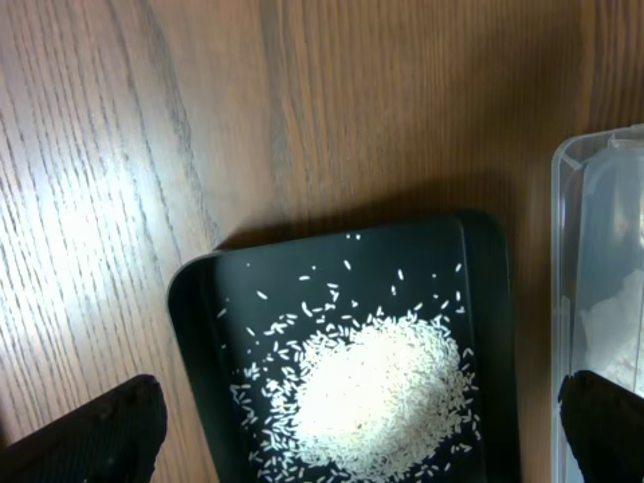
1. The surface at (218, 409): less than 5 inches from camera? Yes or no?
no
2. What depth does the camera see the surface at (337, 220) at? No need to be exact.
As far as I can tell, the surface at (337, 220) is 11 inches from the camera.
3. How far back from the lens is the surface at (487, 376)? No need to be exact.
In camera coordinates, the surface at (487, 376) has a depth of 12 inches.
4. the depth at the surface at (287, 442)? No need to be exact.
The distance from the camera to the surface at (287, 442) is 12 inches.
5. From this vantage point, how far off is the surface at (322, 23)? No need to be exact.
The camera depth at the surface at (322, 23) is 10 inches.
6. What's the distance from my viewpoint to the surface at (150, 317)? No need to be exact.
The camera sees the surface at (150, 317) at a depth of 11 inches.
